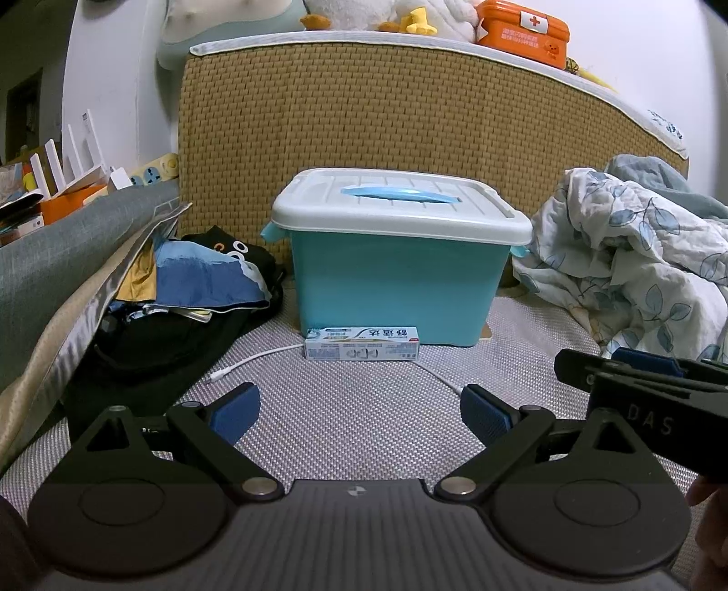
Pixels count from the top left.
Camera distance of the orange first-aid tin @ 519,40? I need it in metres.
~0.459 metres

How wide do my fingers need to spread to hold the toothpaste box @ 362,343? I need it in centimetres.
~3.6 centimetres

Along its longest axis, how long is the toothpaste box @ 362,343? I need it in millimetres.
~120 millimetres

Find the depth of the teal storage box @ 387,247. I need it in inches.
~12.8 inches

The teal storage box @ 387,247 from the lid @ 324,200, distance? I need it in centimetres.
~7.6 centimetres

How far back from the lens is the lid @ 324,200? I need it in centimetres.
~31.4 centimetres

